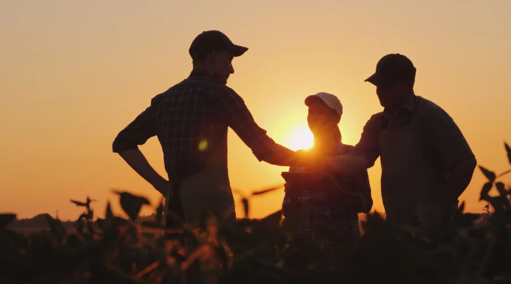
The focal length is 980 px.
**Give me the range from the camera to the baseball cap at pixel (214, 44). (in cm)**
474 cm

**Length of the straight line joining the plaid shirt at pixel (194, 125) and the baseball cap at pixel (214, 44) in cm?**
46 cm

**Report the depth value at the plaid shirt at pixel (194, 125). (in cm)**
451 cm

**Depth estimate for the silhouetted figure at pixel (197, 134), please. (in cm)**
451 cm

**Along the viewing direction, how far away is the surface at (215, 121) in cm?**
456 cm

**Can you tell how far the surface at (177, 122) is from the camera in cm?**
453 cm

